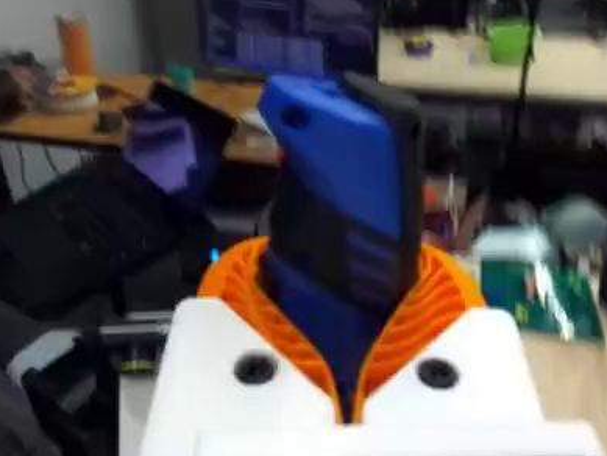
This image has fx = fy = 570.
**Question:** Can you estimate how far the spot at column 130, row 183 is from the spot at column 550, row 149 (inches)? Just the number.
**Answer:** 73.0

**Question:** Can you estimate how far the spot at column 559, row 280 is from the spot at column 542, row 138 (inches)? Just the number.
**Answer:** 71.6

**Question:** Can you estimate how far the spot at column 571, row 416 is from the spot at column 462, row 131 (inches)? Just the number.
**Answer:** 95.5

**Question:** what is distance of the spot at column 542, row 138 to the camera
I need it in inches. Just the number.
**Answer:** 98.3

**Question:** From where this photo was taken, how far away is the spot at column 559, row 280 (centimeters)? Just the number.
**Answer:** 87.6

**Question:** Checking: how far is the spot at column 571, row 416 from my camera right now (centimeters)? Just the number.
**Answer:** 65.5

